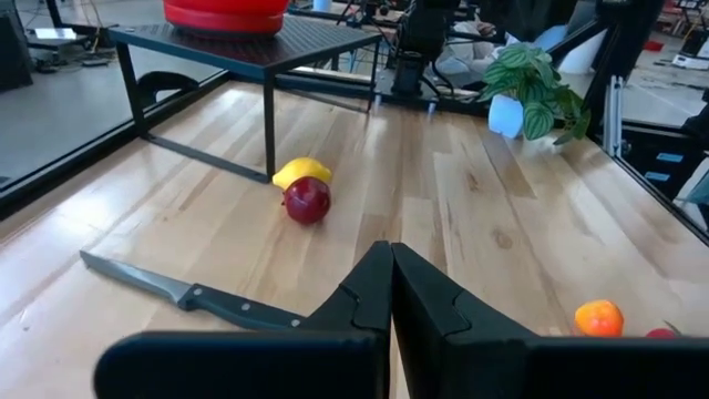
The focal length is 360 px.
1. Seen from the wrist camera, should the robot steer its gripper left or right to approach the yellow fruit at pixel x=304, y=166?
Left.
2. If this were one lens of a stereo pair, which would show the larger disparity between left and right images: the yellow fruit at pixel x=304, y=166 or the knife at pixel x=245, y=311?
The knife.
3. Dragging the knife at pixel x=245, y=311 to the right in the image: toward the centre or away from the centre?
Toward the centre.
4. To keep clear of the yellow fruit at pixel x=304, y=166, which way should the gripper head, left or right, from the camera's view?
Right.
